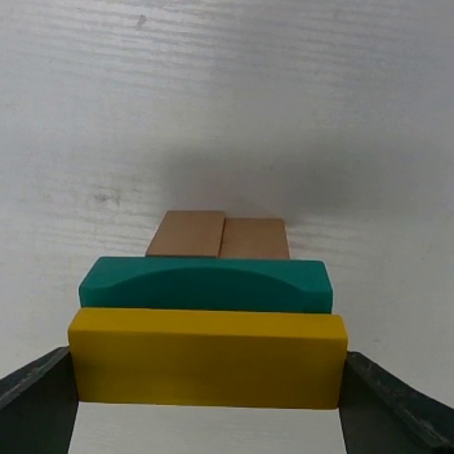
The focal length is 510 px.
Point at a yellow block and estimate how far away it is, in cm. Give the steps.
Position in the image: (223, 359)
Edges: (73, 354), (344, 362)
Size in the image = sqrt((344 - 73)^2 + (362 - 354)^2) = 271 px
Actual size ≈ 7.5 cm
Depth = focal length * actual size / size in the image = 510 * 7.5 / 271 = 14.1 cm
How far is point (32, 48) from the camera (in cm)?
18.5
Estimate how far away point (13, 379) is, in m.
0.116
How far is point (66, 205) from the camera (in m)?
0.213
